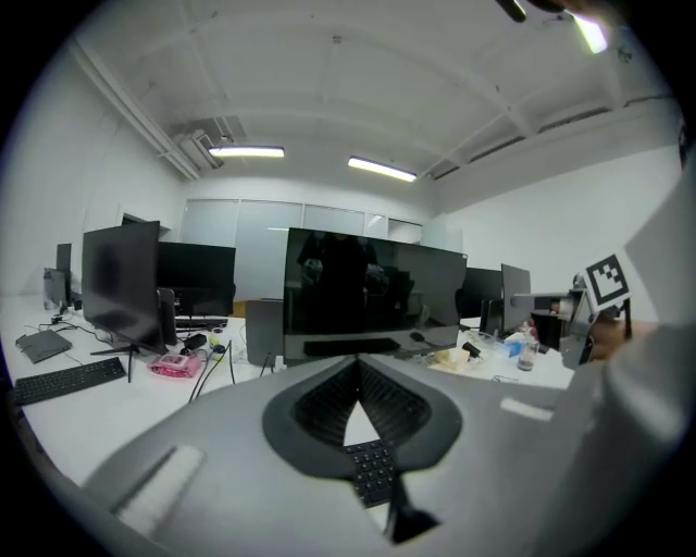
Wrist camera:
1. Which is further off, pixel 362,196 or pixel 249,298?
pixel 362,196
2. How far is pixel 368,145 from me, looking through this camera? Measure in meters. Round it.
2.6 m
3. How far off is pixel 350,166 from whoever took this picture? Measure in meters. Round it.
2.9 m
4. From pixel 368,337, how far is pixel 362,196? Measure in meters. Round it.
3.1 m
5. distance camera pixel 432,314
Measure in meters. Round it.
0.5 m
